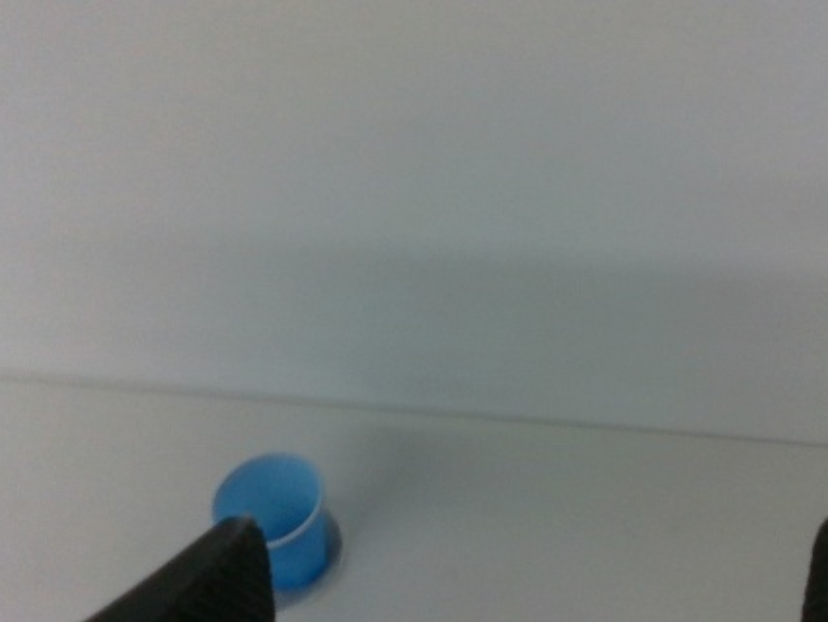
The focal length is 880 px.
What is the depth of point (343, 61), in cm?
49.5
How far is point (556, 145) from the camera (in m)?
0.52
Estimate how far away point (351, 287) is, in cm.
62.5
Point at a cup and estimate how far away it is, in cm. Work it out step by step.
Location: (269, 490)
Edge pixels: (241, 467), (325, 564)
Size in pixels = sqrt((325 - 241)^2 + (564 - 467)^2) = 128 px
True size ≈ 9.1 cm
Depth = focal length * true size / size in pixels = 880 * 9.1 / 128 = 62.6 cm
